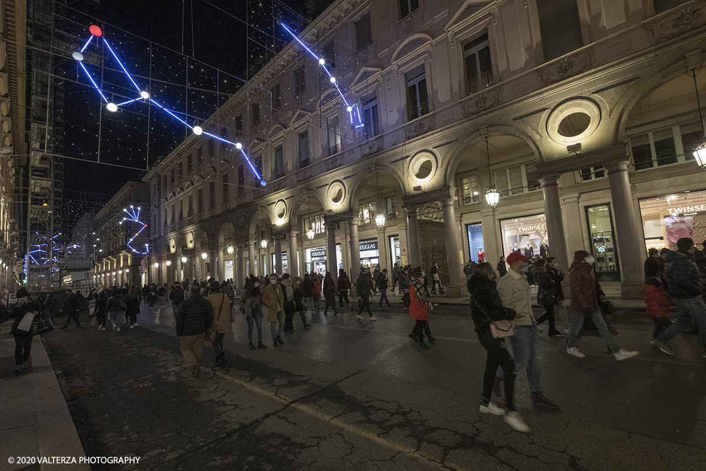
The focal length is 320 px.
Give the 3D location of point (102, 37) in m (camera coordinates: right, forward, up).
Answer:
(-7.92, 9.95, 6.25)

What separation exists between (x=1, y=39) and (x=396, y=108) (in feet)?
48.6

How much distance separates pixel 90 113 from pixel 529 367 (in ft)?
56.9

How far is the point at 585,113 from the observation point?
37.1 feet

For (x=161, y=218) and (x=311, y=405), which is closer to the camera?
(x=311, y=405)

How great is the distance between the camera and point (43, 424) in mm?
3887

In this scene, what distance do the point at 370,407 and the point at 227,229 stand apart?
30186 millimetres

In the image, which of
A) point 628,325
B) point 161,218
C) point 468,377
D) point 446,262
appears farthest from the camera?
point 161,218

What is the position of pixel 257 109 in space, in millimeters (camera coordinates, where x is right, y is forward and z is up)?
(-7562, 25109, 9997)

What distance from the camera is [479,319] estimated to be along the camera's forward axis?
3775mm

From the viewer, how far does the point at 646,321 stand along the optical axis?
7.61 m

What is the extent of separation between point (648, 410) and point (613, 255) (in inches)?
499

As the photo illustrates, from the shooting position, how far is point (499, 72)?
12.7m

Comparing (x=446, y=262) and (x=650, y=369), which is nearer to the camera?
(x=650, y=369)

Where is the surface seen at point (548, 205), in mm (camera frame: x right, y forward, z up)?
(7024, 11328, 1088)

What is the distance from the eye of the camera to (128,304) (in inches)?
520

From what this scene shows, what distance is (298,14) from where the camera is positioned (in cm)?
1819

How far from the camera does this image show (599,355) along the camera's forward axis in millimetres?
5434

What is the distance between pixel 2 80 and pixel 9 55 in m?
1.86

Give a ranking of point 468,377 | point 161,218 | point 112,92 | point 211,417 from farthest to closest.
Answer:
1. point 161,218
2. point 112,92
3. point 468,377
4. point 211,417

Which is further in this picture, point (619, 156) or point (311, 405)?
point (619, 156)

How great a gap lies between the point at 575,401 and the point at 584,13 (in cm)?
1305

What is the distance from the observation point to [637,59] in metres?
9.83
